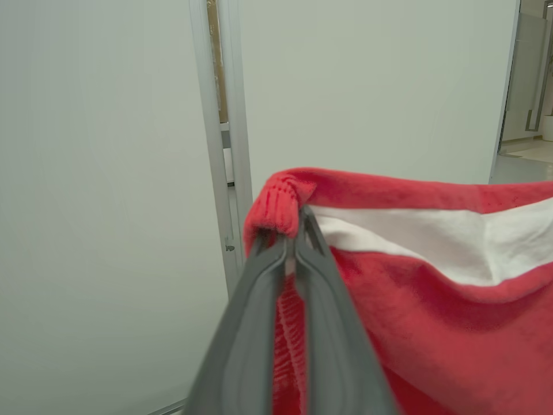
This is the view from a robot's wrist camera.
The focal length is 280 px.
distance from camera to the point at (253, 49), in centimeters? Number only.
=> 56.7
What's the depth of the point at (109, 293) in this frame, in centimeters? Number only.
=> 58.8
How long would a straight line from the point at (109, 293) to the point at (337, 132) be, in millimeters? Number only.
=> 631
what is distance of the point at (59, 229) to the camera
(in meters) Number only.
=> 0.519
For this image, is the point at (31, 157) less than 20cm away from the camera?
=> no
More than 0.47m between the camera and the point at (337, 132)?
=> yes
